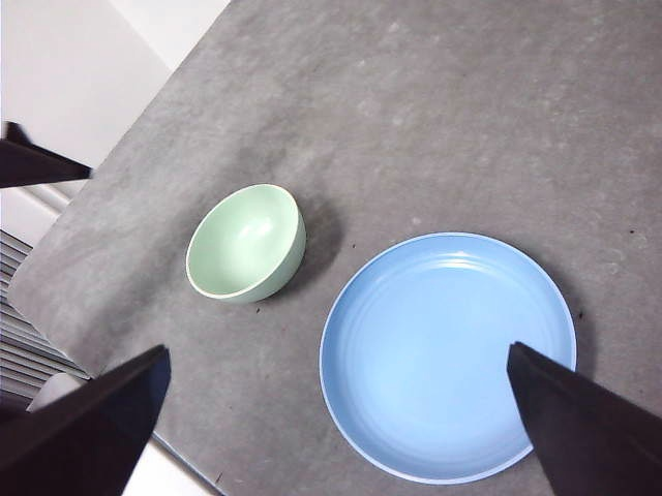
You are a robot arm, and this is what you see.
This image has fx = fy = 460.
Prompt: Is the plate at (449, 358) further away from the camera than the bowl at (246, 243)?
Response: No

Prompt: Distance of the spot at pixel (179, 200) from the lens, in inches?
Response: About 25.5 inches

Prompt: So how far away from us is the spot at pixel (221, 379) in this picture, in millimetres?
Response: About 462 millimetres

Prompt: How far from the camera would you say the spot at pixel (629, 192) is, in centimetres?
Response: About 38.2 centimetres

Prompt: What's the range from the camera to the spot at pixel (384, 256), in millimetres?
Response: About 422 millimetres

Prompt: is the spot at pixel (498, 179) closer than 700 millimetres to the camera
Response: Yes

